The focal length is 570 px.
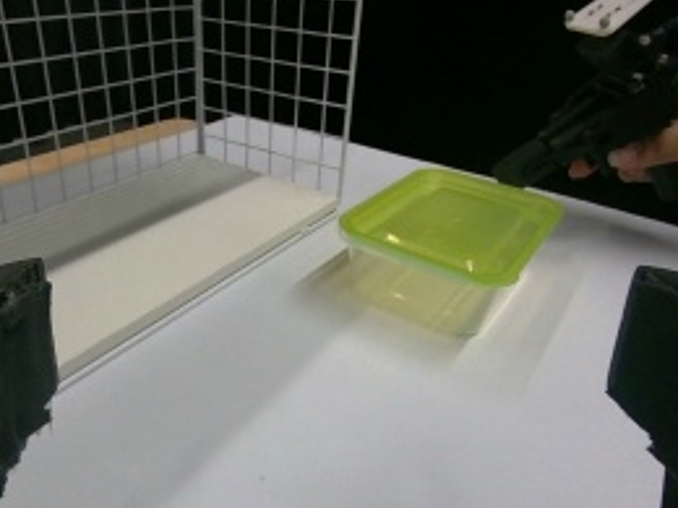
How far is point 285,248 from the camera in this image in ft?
1.371

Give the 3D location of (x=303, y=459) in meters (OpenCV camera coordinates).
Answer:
(-0.016, 0.091, 0.247)

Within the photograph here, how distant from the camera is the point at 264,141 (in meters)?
0.625

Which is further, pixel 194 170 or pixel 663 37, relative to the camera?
pixel 194 170

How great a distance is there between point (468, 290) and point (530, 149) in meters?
0.157

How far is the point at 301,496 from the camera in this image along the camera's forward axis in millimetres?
231

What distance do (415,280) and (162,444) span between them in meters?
0.176

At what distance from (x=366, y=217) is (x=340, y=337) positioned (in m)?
0.085

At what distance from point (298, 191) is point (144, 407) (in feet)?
0.850

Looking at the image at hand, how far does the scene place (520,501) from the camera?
24.4 centimetres

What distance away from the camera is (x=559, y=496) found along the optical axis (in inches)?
9.78

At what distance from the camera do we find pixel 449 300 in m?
0.344

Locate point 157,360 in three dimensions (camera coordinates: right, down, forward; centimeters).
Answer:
(-9.7, 5.7, 29.4)

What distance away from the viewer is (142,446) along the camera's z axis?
24.2 cm

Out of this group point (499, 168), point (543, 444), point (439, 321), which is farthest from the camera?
point (499, 168)

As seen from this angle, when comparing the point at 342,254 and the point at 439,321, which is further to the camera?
the point at 342,254

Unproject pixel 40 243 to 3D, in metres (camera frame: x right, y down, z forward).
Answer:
(-0.200, -0.007, 0.359)

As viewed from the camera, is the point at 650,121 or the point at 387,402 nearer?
the point at 387,402

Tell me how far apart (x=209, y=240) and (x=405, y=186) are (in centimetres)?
14.9

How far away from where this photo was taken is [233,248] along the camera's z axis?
0.381 meters

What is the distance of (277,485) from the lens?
0.234m

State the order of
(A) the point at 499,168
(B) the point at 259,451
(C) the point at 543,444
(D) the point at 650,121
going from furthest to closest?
1. (A) the point at 499,168
2. (D) the point at 650,121
3. (C) the point at 543,444
4. (B) the point at 259,451

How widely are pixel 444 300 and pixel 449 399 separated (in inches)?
2.70
